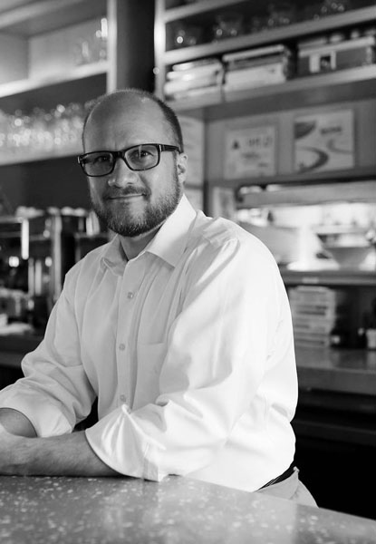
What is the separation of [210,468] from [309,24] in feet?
7.22

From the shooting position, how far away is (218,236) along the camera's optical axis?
143cm

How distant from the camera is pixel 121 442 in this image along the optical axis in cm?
115

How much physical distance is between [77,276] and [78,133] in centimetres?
235

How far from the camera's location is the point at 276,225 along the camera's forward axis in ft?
11.1

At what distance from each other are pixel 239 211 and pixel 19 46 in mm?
2065

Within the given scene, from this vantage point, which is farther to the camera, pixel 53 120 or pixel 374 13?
pixel 53 120

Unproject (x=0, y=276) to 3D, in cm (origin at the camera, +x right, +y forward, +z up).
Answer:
(-117, 446, -3)

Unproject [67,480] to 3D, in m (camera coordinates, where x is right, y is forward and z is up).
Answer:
(-0.19, 1.12, -0.32)

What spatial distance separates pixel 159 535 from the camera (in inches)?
34.2

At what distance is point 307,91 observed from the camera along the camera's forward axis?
10.0 ft

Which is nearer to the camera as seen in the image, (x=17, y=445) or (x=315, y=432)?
(x=17, y=445)

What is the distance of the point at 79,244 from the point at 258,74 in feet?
4.51

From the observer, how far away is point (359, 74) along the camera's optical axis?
284 cm

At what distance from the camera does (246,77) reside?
3180mm

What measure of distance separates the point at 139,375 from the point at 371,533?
66 cm

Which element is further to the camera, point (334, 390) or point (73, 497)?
point (334, 390)

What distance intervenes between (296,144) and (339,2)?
0.67 m

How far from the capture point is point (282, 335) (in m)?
1.45

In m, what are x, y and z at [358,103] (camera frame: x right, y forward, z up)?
(0.77, 3.23, 0.76)

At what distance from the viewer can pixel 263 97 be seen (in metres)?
3.18

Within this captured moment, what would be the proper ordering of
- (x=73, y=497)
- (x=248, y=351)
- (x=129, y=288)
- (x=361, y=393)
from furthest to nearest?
(x=361, y=393) → (x=129, y=288) → (x=248, y=351) → (x=73, y=497)

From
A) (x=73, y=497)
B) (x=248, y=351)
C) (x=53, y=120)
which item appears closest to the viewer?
(x=73, y=497)
